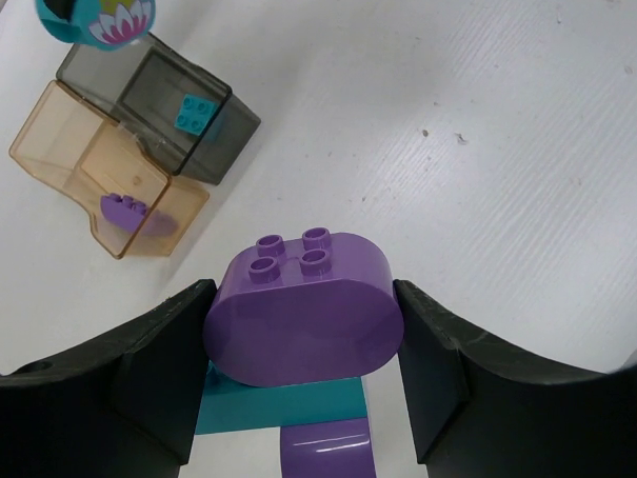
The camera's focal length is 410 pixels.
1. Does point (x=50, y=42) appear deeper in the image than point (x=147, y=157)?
yes
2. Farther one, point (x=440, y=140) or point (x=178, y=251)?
I think point (x=178, y=251).
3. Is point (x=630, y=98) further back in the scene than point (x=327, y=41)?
no
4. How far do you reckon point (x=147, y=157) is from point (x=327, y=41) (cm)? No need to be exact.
About 18 cm apart.
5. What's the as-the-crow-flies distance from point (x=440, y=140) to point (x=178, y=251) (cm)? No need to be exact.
roughly 25 cm
